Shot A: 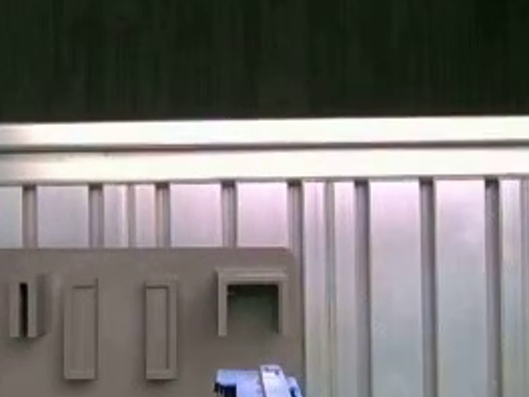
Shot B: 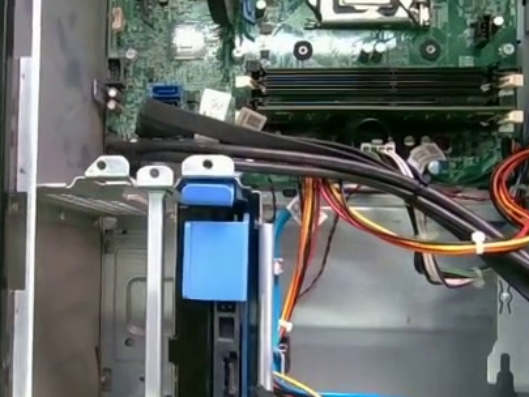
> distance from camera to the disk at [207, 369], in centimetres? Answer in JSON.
{"result_cm": 17}
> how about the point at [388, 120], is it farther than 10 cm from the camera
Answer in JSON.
{"result": true}
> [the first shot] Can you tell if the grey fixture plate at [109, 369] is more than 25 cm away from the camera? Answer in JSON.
{"result": true}
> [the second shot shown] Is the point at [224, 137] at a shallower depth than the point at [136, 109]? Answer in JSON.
{"result": true}
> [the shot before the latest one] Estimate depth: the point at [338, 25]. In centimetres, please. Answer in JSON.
{"result_cm": 132}
